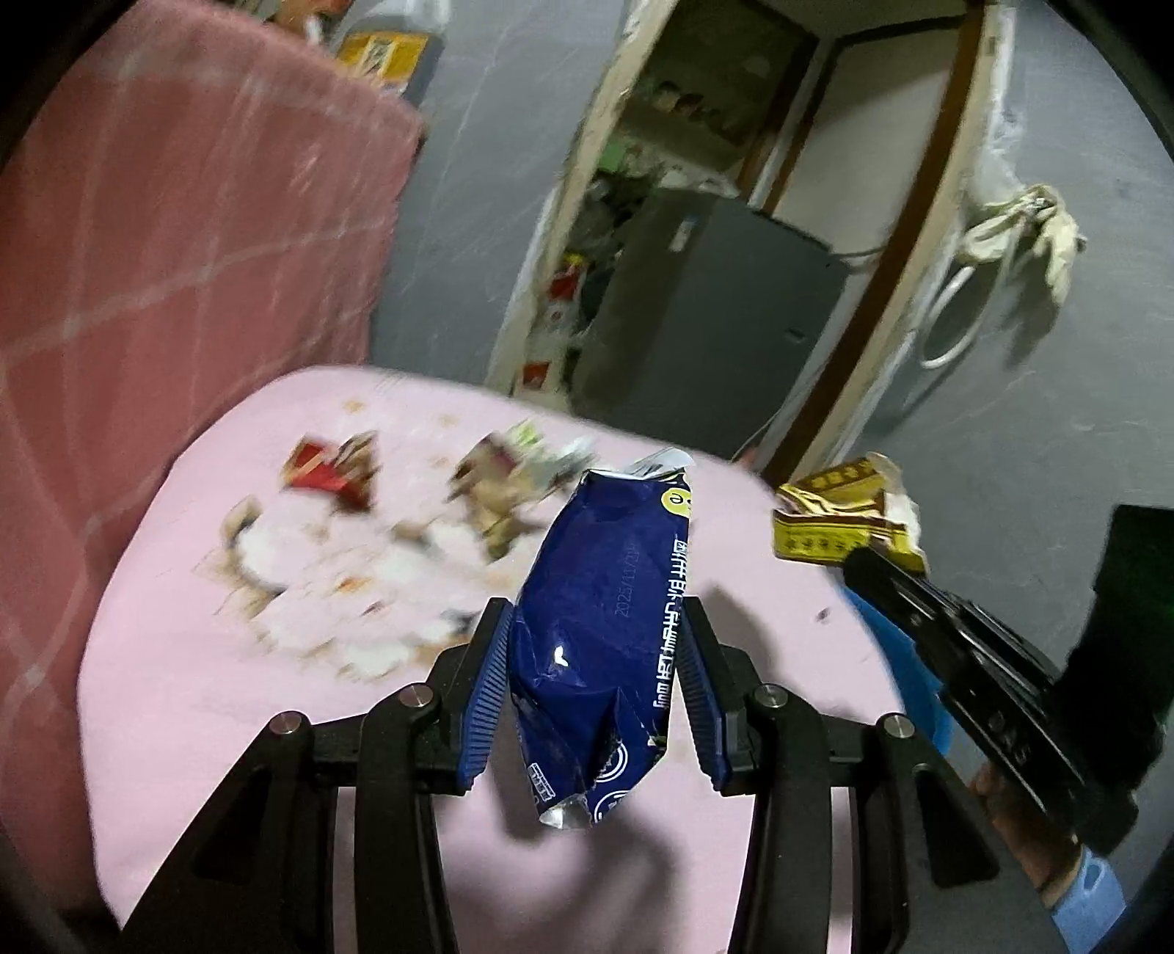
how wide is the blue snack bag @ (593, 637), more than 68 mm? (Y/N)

N

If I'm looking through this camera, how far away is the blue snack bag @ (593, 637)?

0.111 m

